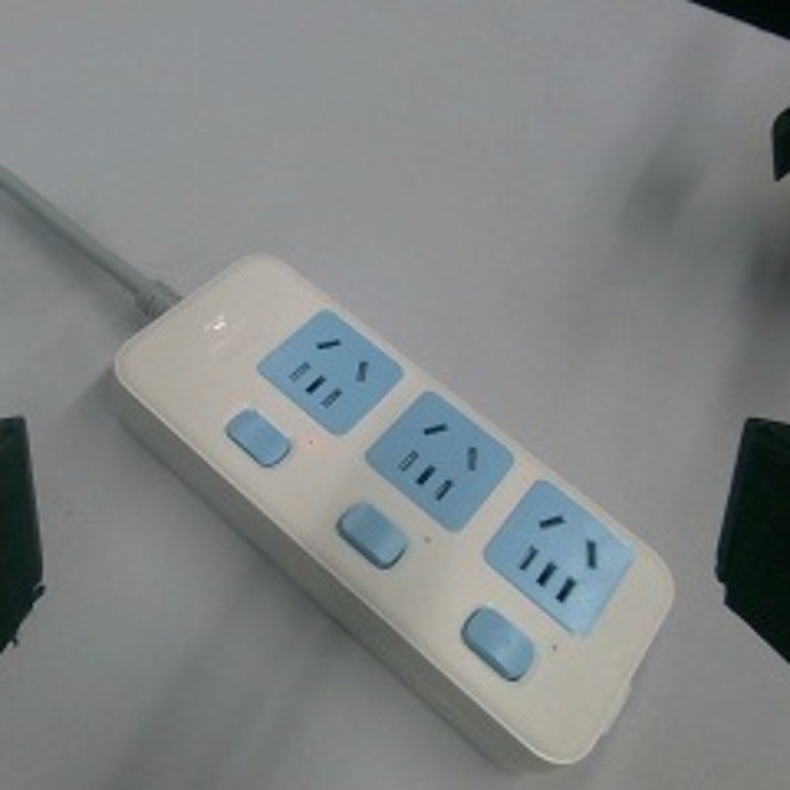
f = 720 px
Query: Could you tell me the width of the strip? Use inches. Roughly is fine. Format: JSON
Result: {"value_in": 3}
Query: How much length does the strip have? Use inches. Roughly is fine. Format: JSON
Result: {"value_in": 7}
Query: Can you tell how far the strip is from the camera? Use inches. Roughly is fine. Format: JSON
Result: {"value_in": 8}
